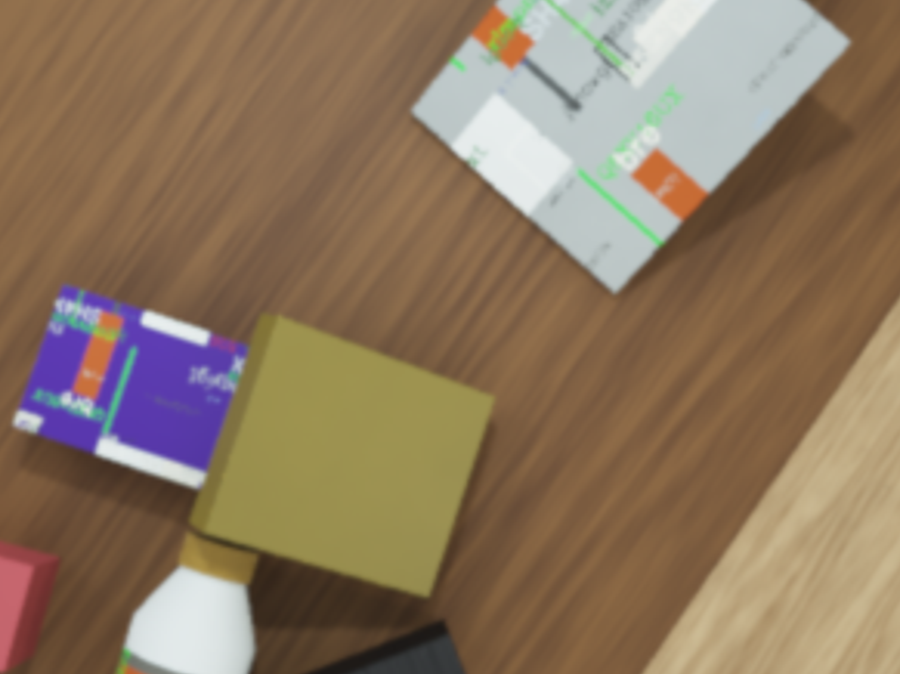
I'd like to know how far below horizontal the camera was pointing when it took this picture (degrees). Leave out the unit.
84
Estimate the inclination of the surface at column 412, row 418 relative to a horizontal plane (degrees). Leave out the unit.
24
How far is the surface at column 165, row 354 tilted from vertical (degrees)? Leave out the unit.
90
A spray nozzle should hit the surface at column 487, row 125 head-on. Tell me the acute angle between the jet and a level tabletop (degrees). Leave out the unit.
65
